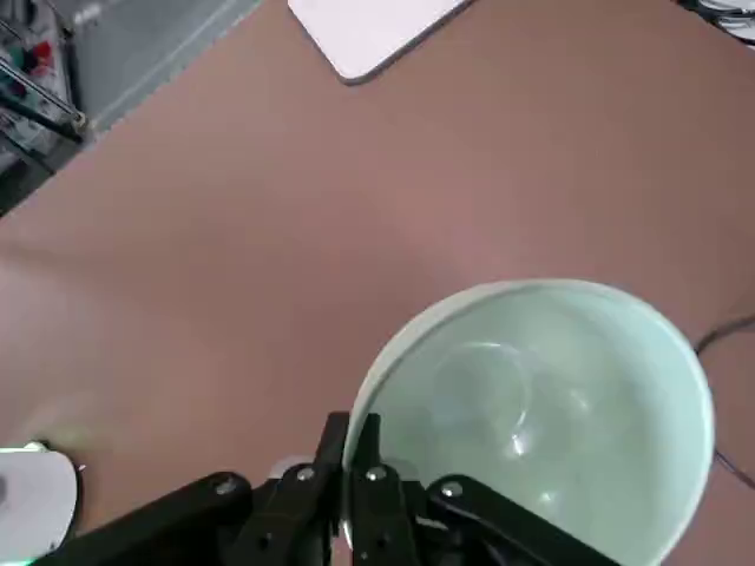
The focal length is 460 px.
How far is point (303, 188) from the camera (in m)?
0.638
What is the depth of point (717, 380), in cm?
37.8
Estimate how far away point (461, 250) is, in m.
0.509
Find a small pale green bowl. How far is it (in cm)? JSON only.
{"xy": [557, 392], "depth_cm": 17.6}
